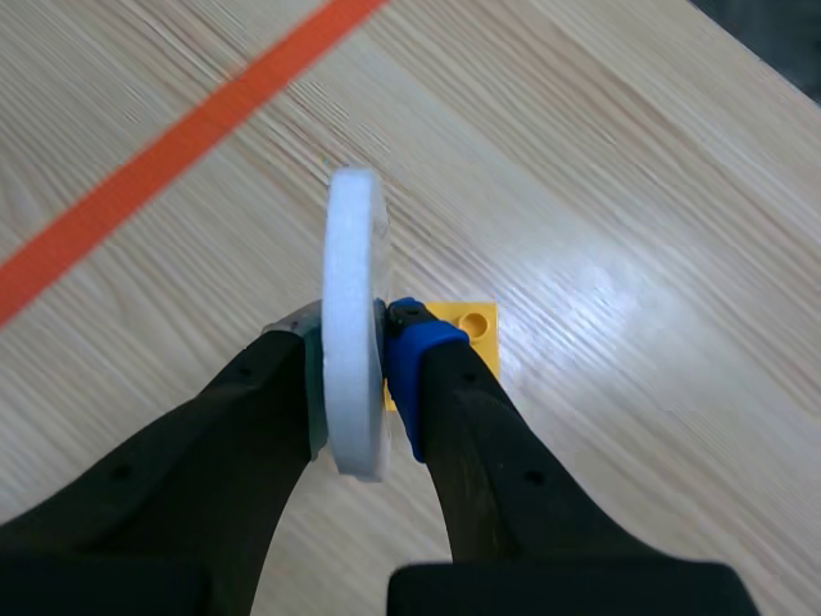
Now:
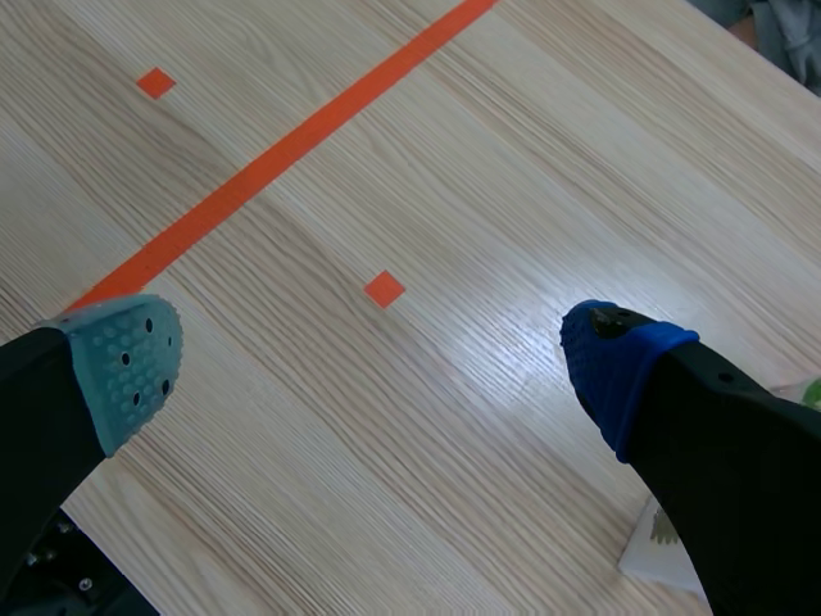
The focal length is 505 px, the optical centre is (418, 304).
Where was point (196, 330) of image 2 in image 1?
out of view
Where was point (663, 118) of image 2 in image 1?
[641, 216]
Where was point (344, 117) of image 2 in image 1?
[70, 255]
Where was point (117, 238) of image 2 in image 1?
out of view
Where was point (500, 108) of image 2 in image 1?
hidden
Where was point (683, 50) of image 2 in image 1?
[677, 88]
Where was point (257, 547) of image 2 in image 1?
out of view
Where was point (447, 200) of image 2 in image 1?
hidden
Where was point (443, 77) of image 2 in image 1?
[260, 164]
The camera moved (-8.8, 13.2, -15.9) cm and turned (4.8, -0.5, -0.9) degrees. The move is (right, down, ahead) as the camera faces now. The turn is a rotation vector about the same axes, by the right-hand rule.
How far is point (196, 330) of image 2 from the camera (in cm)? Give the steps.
Same point in image 1: out of view, so can't triangulate
Depth by eye: about 30.3 cm
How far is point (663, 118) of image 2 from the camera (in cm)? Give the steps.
Same point in image 1: (641, 216)
Lens distortion: small
Corrected for the turn = (641, 216) rotated by (-4.8, 0.5, 0.9) degrees = (645, 262)
Shift in y = 262 - 118 = 144 px
Pixels from centre = 262 - 304 = -42 px
Depth = (focal length * move down - pixels from centre * move ahead) / shift = (505 * 13.2 - (-42) * (-15.9)) / 144 = (6666 - 667.8) / 144 = 5998.2 / 144 = 41.7 cm
